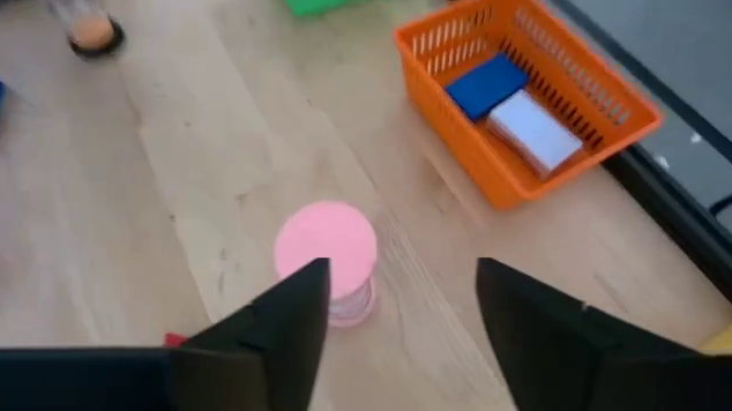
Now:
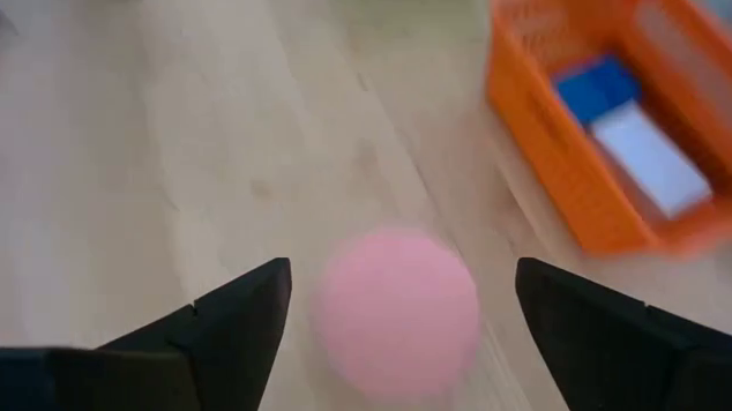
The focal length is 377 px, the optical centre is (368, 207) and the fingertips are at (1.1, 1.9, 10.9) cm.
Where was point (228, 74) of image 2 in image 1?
[204, 114]
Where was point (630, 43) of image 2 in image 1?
[516, 41]
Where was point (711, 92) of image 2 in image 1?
[574, 76]
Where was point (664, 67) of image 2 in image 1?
[541, 58]
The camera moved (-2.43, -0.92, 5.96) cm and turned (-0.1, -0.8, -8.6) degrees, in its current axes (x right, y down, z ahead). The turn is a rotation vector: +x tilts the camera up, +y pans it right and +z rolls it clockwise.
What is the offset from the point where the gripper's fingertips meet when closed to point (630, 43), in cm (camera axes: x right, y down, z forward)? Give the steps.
Match in image 1: (516, 41)
Lens distortion: small
With the camera's turn undone = (516, 41) rotated by (0.1, 0.8, 8.6) degrees = (546, 64)
Shift in x = 546 − 630 = -84 px
Pixels from centre = 546 − 368 = 178 px
Depth = (focal length × move right − pixels from centre × move ahead) / shift = (377 × (-2.43) − 178 × 5.96) / (-84) = (-916.11 − 1060.88) / (-84) = -1976.99 / (-84) = 23.5 cm
Right of the camera ≈ 16.6 cm
Down from the camera ≈ -10.5 cm
Offset = (right, down, depth) − fingertips = (16.6, -10.5, 23.5) − (1.1, 1.9, 10.9) = (15.5, -12.4, 12.6) cm
Is that point where the fingertips would close? no
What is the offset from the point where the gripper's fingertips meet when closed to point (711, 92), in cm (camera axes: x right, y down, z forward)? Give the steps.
Match in image 1: (574, 76)
Lens distortion: small
With the camera's turn undone = (574, 76) rotated by (0.1, 0.8, 8.6) degrees = (599, 107)
Shift in x = 599 − 711 = -112 px
Pixels from centre = 599 − 368 = 231 px
Depth = (focal length × move right − pixels from centre × move ahead) / shift = (377 × (-2.43) − 231 × 5.96) / (-112) = (-916.11 − 1376.76) / (-112) = -2292.87 / (-112) = 20.5 cm
Right of the camera ≈ 19.0 cm
Down from the camera ≈ -6.3 cm
Offset = (right, down, depth) − fingertips = (19.0, -6.3, 20.5) − (1.1, 1.9, 10.9) = (17.9, -8.2, 9.6) cm
Is that point where the fingertips would close? no
